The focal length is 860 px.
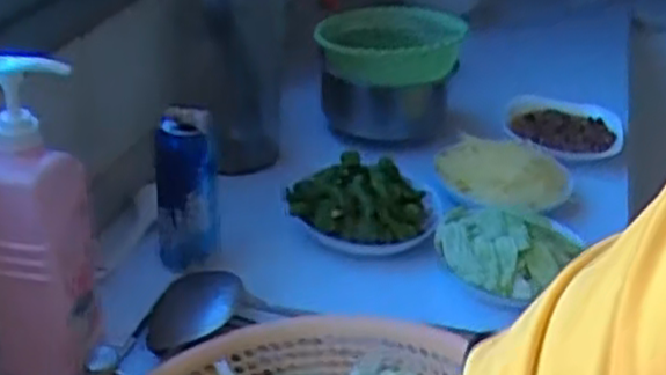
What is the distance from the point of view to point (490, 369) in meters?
0.38

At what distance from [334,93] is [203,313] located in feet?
1.29

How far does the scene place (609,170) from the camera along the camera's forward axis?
3.718 feet

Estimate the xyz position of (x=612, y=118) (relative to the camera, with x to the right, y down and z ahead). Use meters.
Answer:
(0.403, -0.100, 1.249)

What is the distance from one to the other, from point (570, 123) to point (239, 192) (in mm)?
491

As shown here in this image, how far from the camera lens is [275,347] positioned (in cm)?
82.1

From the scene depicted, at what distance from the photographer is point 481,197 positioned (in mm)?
1013

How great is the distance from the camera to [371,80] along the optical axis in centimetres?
111.5

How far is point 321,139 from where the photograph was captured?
45.75 inches

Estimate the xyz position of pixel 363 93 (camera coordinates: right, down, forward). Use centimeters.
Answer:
(3.9, -12.3, 112.3)

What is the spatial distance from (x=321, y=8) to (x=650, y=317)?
1.39 meters

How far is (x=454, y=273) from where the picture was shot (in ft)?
2.93

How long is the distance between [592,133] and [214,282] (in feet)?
1.97

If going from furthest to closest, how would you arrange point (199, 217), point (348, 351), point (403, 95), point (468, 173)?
point (403, 95)
point (468, 173)
point (199, 217)
point (348, 351)

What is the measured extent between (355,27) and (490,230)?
397 millimetres

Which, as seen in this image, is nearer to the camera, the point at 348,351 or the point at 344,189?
the point at 348,351

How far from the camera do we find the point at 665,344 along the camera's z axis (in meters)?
0.29

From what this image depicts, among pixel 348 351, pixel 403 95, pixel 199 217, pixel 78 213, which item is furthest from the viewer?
pixel 403 95

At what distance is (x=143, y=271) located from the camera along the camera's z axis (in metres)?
0.93

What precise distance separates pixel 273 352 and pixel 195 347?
7.4cm

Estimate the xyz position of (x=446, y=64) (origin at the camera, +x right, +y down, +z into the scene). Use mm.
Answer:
(154, -168, 1175)

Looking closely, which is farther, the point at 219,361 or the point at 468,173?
the point at 468,173

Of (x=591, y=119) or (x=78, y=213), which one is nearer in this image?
(x=78, y=213)
